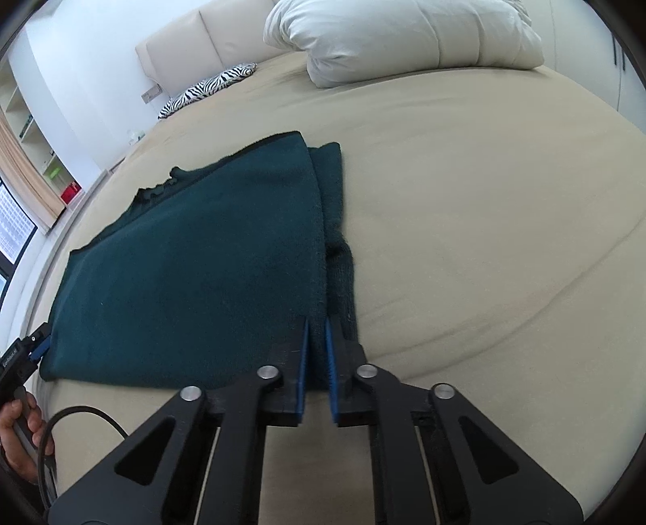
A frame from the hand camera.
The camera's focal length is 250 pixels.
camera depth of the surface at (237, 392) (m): 0.067
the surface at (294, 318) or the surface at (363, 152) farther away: surface at (363, 152)
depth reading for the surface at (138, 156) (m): 0.610
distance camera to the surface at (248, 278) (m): 0.162
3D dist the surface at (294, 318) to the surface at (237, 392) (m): 0.073
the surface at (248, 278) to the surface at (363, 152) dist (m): 0.167
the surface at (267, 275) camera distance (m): 0.160
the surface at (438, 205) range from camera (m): 0.168
